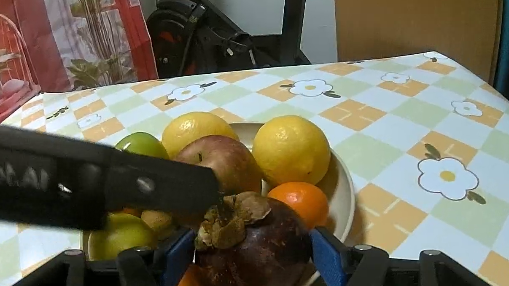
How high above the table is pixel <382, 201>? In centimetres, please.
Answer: 0.0
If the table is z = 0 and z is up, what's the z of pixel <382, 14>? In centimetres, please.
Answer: 5.9
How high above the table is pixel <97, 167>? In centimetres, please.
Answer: 12.6
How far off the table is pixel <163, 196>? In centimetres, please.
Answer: 10.5
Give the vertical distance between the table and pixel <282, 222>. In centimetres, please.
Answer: 7.2
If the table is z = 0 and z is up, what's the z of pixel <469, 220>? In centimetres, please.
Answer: 0.0
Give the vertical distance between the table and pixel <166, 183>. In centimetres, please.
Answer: 10.8
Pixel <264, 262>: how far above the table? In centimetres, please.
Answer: 6.6
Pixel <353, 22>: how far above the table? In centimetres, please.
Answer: 3.8
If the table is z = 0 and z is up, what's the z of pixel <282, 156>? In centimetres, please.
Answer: 4.8
